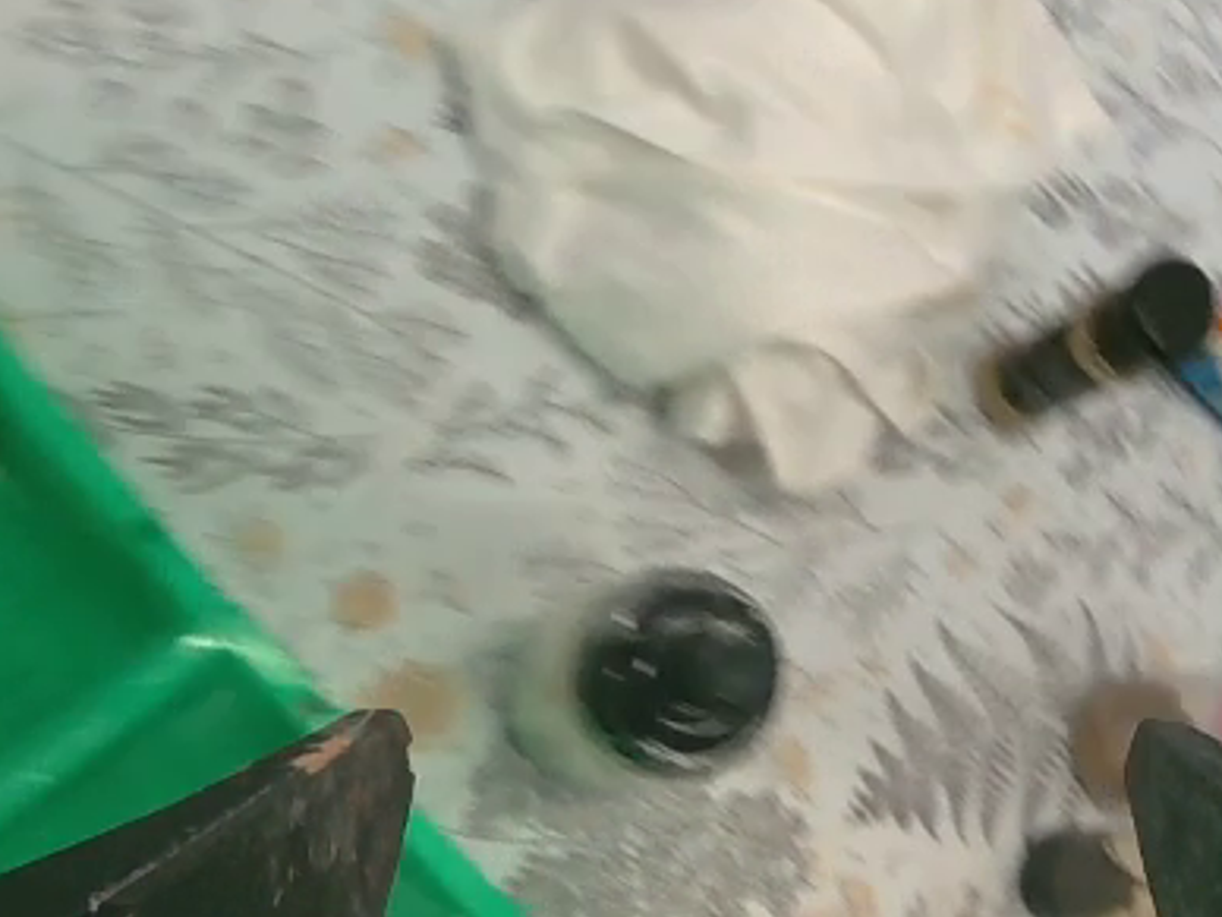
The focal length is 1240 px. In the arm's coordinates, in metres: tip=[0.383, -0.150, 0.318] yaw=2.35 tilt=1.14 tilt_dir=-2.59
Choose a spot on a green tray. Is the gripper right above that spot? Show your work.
Green tray: pixel (23, 675)
Where the gripper would land: (400, 814)
Gap right in the picture ≈ -0.114 m
Gap up in the picture ≈ 0.040 m
Picture right, in the arm's axes = (cos(yaw), sin(yaw)) = (cos(2.35), sin(2.35)) = (-0.703, 0.711)
Picture up, in the arm's axes = (-sin(yaw), cos(yaw)) = (-0.711, -0.703)
Move = gap right * picture right + gap up * picture up = -0.114 * (-0.703, 0.711) + 0.040 * (-0.711, -0.703) = (0.052, -0.109) m
Target = tip + move = (0.383, -0.150) + (0.052, -0.109) = (0.435, -0.259) m
Length of the move = sqrt(0.052^2 + (-0.109)^2) = 0.121 m
Lined up (within 0.02 m)? 0.121 >= 0.02, so no
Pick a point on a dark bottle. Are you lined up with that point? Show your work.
Dark bottle: pixel (1157, 316)
Where the gripper would land: (400, 814)
Gap right in the picture ≈ 0.227 m
Gap up in the picture ≈ 0.172 m
Picture right, in the arm's axes = (cos(yaw), sin(yaw)) = (cos(2.35), sin(2.35)) = (-0.703, 0.711)
Picture up, in the arm's axes = (-sin(yaw), cos(yaw)) = (-0.711, -0.703)
Move = gap right * picture right + gap up * picture up = 0.227 * (-0.703, 0.711) + 0.172 * (-0.711, -0.703) = (-0.282, 0.040) m
Target = tip + move = (0.383, -0.150) + (-0.282, 0.040) = (0.101, -0.110) m
Length of the move = sqrt((-0.282)^2 + 0.040^2) = 0.285 m
Lined up (within 0.02 m)? 0.285 >= 0.02, so no
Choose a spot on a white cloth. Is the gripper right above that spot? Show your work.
White cloth: pixel (763, 133)
Where the gripper would land: (400, 814)
Gap right in the picture ≈ 0.095 m
Gap up in the picture ≈ 0.231 m
Picture right, in the arm's axes = (cos(yaw), sin(yaw)) = (cos(2.35), sin(2.35)) = (-0.703, 0.711)
Picture up, in the arm's axes = (-sin(yaw), cos(yaw)) = (-0.711, -0.703)
Move = gap right * picture right + gap up * picture up = 0.095 * (-0.703, 0.711) + 0.231 * (-0.711, -0.703) = (-0.231, -0.095) m
Target = tip + move = (0.383, -0.150) + (-0.231, -0.095) = (0.152, -0.245) m
Length of the move = sqrt((-0.231)^2 + (-0.095)^2) = 0.250 m
Lined up (within 0.02 m)? 0.250 >= 0.02, so no
